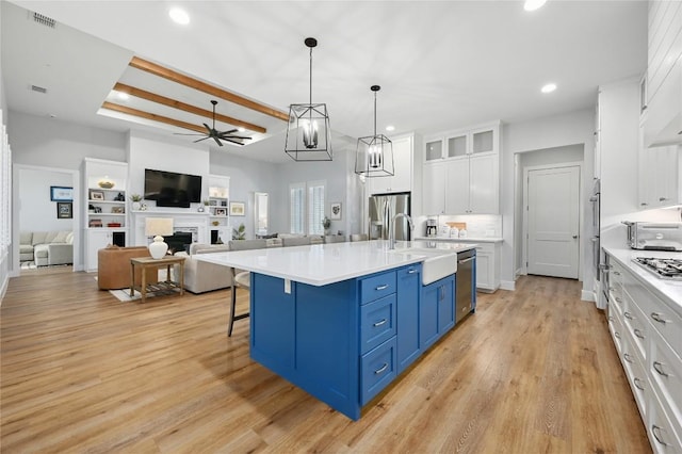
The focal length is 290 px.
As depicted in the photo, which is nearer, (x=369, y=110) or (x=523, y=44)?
(x=523, y=44)

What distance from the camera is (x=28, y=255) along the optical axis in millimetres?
7324

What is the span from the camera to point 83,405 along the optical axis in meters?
1.80

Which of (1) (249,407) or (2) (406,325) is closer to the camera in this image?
(1) (249,407)

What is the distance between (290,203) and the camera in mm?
9523

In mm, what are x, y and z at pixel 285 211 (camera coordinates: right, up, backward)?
(-1859, 513, -9727)

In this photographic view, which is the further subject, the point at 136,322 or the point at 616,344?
the point at 136,322

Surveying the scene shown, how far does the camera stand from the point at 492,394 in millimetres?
1949

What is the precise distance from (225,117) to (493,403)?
6652 mm

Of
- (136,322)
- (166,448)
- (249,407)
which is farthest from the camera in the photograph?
(136,322)

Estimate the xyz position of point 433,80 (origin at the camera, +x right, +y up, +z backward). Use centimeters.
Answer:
(114, 181, -362)

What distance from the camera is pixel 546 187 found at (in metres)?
5.98

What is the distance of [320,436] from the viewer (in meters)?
1.55

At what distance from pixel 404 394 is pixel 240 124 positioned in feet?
21.2

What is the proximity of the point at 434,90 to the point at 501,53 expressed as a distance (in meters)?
0.95

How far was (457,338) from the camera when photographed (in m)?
2.88

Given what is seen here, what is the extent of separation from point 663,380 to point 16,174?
9.18 metres

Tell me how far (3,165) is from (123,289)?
2.19 m

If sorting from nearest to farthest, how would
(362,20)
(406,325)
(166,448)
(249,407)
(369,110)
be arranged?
(166,448)
(249,407)
(406,325)
(362,20)
(369,110)

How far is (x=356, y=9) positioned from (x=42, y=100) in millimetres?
6017

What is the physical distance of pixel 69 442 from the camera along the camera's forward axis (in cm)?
149

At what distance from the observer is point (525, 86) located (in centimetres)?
375

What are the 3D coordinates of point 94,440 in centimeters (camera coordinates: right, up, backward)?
(-127, -110, -151)
